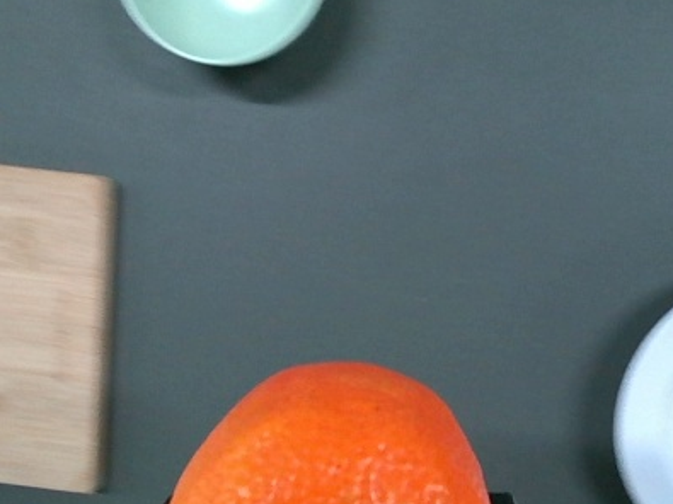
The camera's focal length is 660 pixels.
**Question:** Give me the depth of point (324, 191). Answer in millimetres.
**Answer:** 478 mm

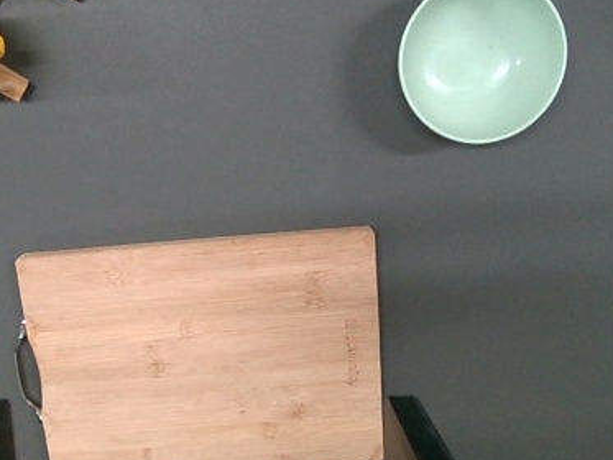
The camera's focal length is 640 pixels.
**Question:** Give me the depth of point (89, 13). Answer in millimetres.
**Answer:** 527 mm

